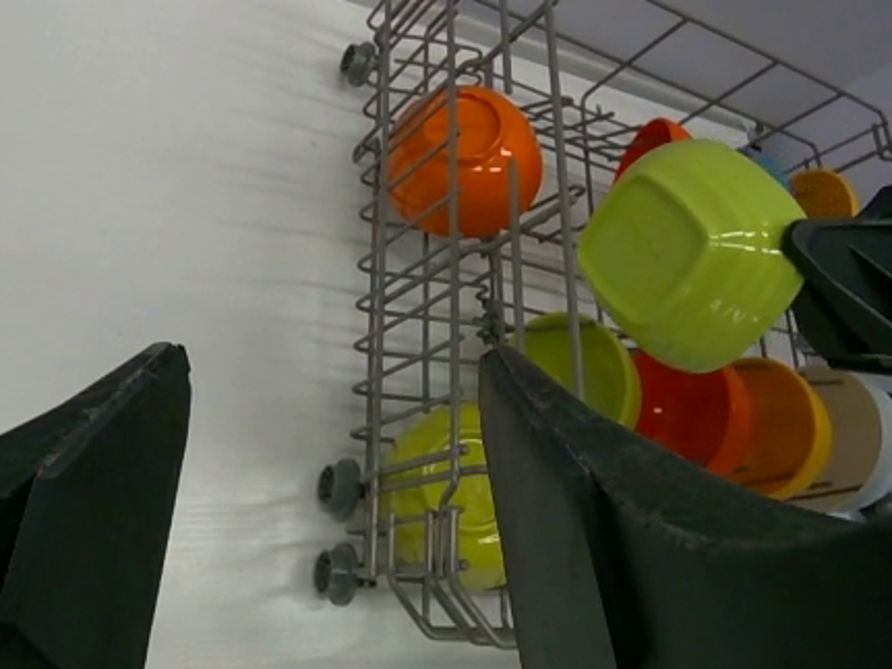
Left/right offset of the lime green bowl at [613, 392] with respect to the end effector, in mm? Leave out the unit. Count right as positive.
162
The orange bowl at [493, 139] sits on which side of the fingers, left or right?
right
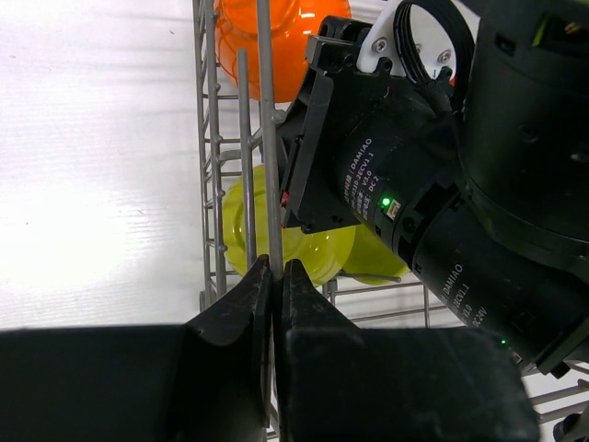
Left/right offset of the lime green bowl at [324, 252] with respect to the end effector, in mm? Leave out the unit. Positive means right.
25
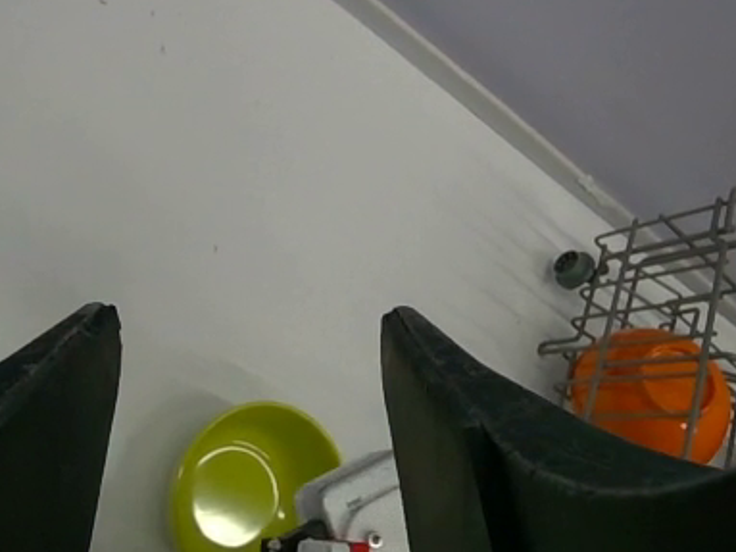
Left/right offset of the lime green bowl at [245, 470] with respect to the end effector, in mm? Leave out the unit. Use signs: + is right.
-17
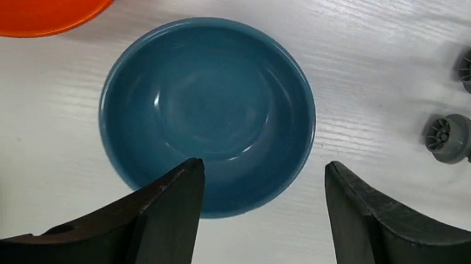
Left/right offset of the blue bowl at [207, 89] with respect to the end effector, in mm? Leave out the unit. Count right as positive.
-39
